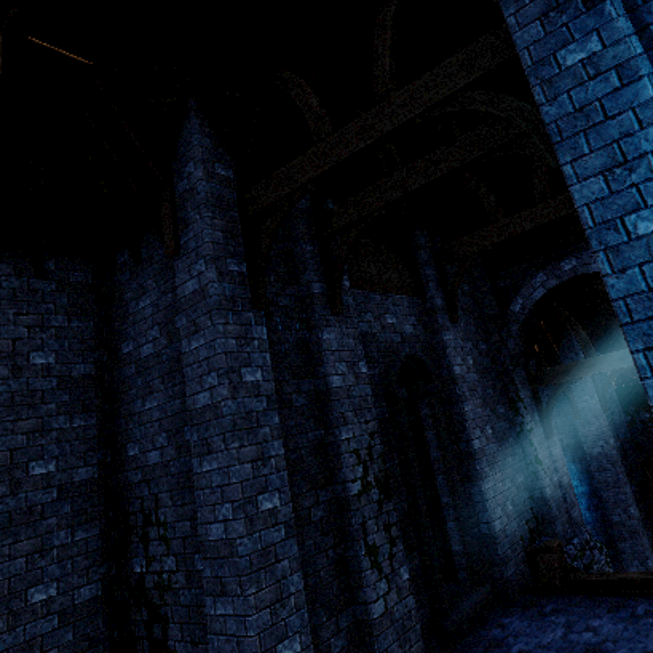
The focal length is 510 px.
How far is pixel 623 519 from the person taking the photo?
16728 millimetres

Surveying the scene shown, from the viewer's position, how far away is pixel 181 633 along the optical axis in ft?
23.8

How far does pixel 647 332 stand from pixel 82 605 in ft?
26.4

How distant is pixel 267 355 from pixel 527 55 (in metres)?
4.78

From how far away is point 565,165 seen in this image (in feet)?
12.2

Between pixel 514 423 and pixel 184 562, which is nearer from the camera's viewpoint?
pixel 184 562

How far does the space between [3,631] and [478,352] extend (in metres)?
9.73

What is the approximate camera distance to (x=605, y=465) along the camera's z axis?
55.9 feet

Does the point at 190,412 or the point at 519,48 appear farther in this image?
the point at 190,412

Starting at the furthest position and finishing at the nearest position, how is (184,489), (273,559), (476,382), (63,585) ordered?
1. (476,382)
2. (63,585)
3. (184,489)
4. (273,559)

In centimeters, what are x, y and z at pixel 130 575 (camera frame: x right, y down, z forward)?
(-272, 343, 813)

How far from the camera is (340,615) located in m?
7.24

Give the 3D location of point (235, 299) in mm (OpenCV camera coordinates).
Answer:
(-1170, -410, 6897)

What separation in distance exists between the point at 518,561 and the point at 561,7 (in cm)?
990

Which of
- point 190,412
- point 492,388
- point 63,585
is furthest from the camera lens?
point 492,388

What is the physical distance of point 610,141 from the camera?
137 inches

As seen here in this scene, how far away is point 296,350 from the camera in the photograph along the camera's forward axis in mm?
7895

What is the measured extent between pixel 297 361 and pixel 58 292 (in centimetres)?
411

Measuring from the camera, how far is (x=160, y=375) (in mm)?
7902

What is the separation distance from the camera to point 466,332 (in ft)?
40.3

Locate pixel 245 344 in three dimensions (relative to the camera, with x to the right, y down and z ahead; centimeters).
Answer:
(-102, 17, 683)

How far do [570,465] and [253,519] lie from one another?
15302 mm

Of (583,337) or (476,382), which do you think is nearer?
(476,382)
